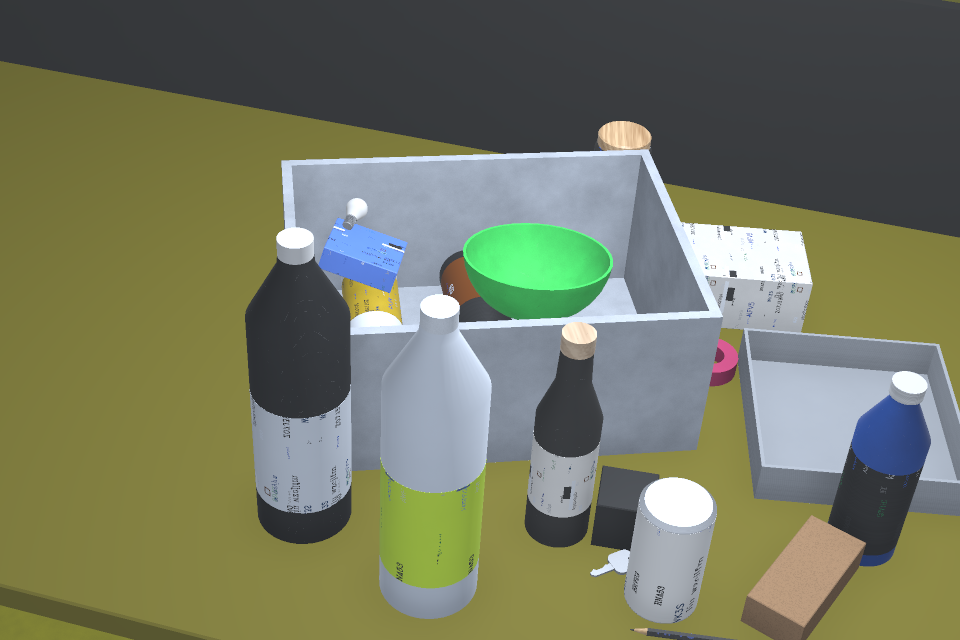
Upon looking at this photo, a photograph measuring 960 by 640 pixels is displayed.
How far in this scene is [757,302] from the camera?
154.9 cm

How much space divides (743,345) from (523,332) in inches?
12.69

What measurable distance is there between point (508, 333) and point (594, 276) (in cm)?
21.1

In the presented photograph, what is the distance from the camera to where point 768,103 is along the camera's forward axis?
1753mm

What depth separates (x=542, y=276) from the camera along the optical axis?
1.500 m

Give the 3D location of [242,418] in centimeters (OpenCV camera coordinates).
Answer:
(-24.0, 9.9, 141.6)

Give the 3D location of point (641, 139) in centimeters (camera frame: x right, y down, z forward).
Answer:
(18.3, -20.5, 159.1)

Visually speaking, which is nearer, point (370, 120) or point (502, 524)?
point (502, 524)

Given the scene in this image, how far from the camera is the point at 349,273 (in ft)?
4.741

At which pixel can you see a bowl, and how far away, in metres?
(536, 267), 1.503 metres

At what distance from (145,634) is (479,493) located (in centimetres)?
32.1

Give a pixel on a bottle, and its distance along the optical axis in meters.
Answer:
(883, 469), 1.228 meters

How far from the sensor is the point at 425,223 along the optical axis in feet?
5.081

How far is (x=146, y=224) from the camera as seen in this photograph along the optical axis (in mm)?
1676

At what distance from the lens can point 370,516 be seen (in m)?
1.319

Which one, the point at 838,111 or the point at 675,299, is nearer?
the point at 675,299

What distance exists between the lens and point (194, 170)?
177.5 centimetres

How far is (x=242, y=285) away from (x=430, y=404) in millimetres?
570

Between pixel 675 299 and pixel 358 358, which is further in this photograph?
pixel 675 299
